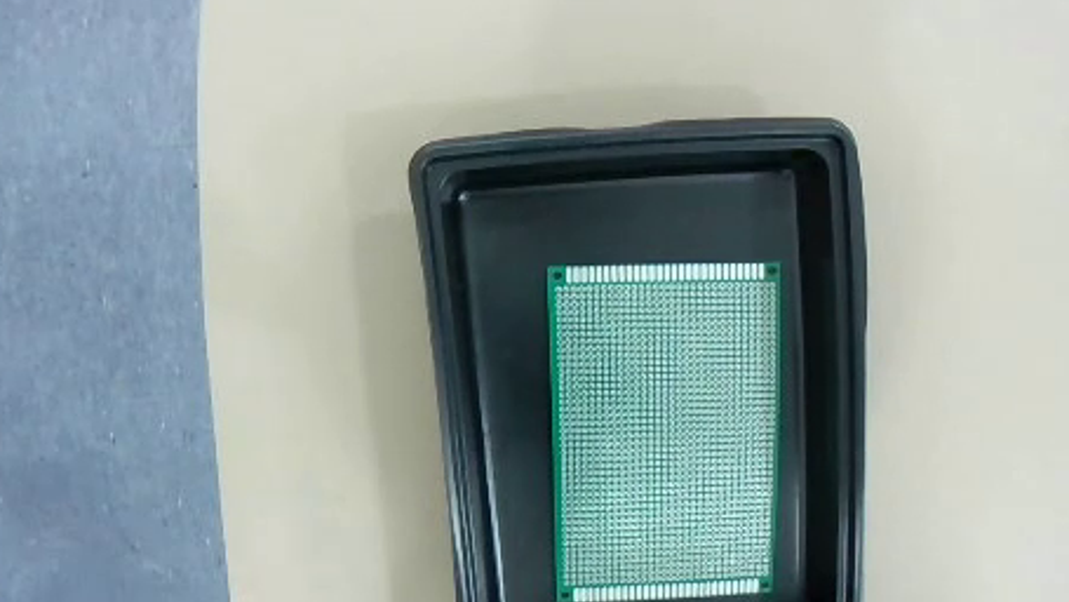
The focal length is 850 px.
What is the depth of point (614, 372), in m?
0.281
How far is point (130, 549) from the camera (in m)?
1.233
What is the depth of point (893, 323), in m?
0.276
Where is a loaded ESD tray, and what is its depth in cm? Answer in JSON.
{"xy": [492, 438], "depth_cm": 28.6}
